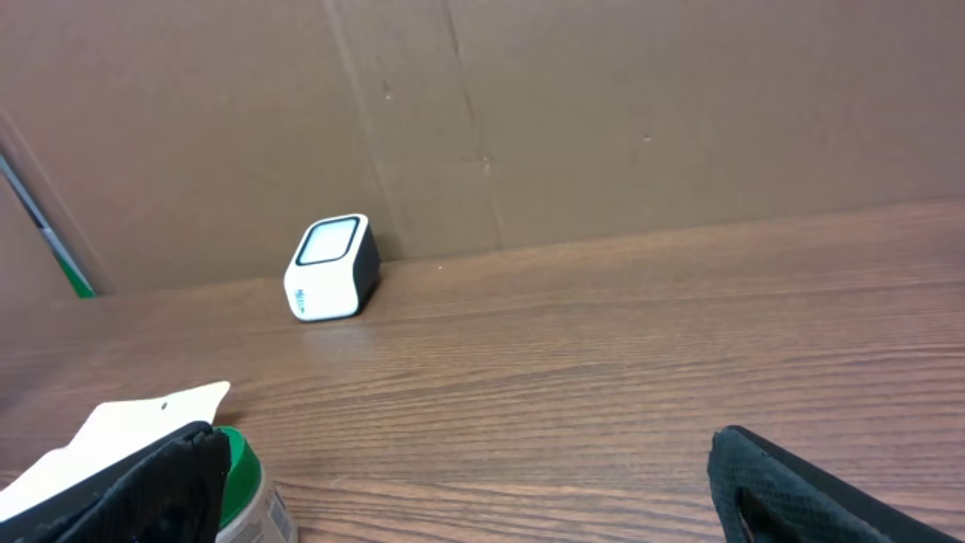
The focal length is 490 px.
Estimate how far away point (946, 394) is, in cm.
29.9
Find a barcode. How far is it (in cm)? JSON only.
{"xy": [279, 518], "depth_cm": 28.9}
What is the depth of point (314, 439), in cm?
39.7
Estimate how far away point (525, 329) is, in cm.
47.2
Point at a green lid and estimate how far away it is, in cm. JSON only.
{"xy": [243, 481], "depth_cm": 26.3}
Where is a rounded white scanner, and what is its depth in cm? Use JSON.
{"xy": [333, 269], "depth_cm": 56.5}
